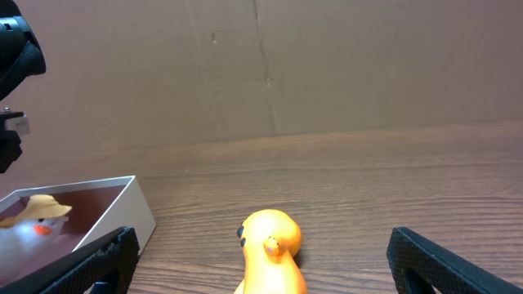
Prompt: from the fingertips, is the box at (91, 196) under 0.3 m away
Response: no

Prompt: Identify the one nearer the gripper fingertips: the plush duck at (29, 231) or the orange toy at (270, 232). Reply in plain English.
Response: That would be the orange toy.

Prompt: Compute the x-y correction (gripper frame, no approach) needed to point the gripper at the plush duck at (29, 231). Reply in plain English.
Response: The alignment correction needed for the plush duck at (29, 231) in the end effector's frame is 0.285 m to the left and 0.160 m down.

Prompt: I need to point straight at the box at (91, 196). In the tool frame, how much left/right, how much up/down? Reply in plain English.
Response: The sideways and vertical offset from the gripper's axis to the box at (91, 196) is 0.243 m to the left and 0.152 m down.

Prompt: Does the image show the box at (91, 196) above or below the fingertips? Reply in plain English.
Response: In the image, the box at (91, 196) is above the fingertips.

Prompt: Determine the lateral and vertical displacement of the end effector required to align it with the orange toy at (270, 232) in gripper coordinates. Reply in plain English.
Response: Move the gripper 0.011 m to the right and 0.126 m down.

